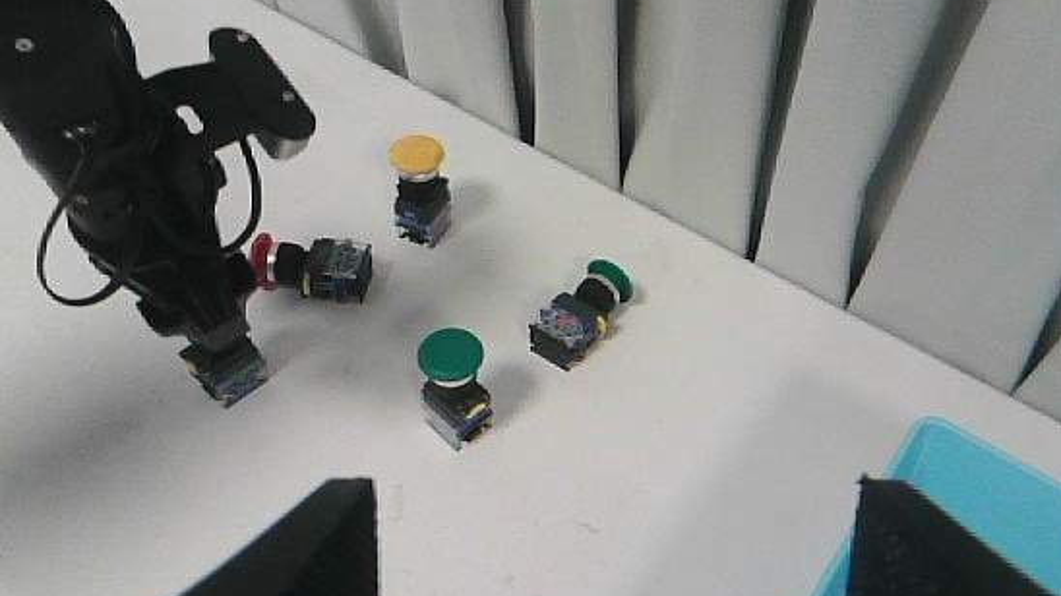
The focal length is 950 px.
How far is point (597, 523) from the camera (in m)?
0.575
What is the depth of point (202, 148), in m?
0.426
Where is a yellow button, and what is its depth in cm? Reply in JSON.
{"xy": [415, 155], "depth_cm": 66.3}
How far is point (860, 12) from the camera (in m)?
0.511
